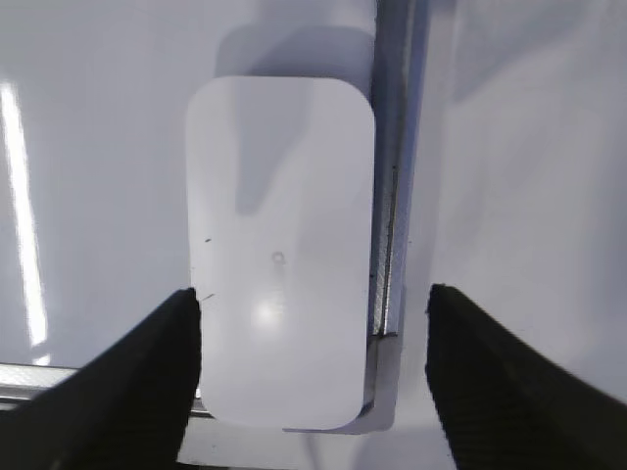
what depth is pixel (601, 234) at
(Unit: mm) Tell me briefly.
Depth: 198 millimeters.
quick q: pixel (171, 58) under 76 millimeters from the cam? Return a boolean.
false
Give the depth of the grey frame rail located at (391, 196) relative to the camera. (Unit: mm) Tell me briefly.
It's roughly 187 millimeters from the lens.
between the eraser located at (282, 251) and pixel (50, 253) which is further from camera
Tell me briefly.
Pixel (50, 253) is further.
